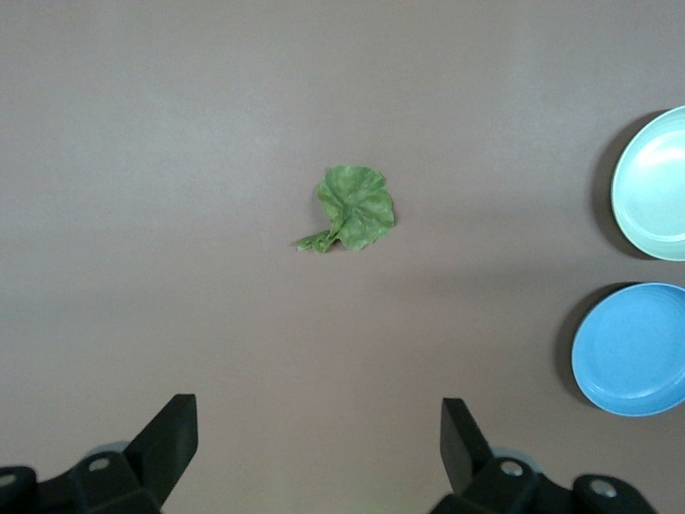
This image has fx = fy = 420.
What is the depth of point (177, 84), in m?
0.527
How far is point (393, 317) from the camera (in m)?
0.584
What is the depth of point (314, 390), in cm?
60.6
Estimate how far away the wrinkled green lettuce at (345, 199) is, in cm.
55.3
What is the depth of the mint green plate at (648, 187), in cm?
53.3
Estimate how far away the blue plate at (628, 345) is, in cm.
61.2
